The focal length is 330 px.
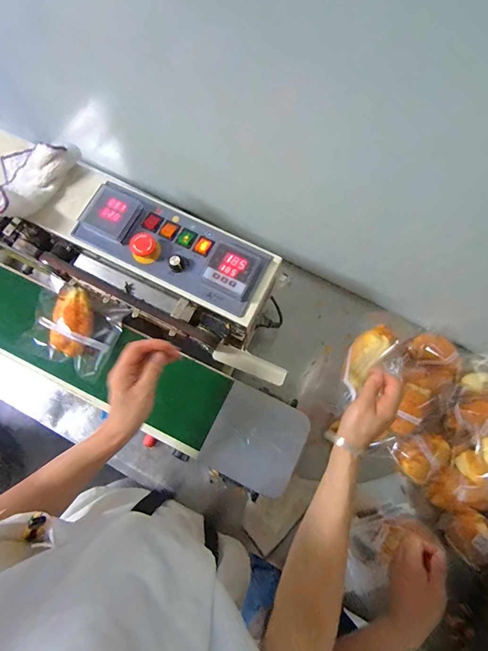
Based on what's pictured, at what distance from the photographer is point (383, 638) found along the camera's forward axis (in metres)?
0.442

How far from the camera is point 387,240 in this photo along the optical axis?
32.23 inches

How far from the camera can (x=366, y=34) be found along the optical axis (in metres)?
0.584

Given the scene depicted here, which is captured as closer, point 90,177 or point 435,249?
point 90,177

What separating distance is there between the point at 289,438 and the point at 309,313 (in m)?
0.312

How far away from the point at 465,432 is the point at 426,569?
11.21 inches

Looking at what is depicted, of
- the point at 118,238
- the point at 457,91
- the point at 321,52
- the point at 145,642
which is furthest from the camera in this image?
the point at 457,91

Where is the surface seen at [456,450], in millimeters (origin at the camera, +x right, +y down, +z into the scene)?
(411, 243, 638)

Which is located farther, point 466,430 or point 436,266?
point 436,266

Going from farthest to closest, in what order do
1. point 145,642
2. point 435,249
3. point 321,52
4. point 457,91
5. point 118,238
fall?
point 435,249
point 457,91
point 321,52
point 118,238
point 145,642

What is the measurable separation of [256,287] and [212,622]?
0.392m

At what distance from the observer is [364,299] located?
744 millimetres

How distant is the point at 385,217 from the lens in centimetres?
77.8

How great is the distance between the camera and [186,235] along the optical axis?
533 millimetres

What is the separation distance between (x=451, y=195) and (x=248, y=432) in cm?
70.2

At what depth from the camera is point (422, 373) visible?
0.680m

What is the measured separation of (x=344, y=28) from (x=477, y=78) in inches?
11.56

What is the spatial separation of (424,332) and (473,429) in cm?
21.0

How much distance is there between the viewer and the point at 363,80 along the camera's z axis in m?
0.632

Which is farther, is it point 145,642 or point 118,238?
point 118,238

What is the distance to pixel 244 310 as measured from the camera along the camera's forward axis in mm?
508

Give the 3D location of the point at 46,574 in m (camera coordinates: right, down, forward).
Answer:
(-0.154, 0.193, 0.256)

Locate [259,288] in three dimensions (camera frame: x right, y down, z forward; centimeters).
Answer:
(2.4, -5.8, 51.5)
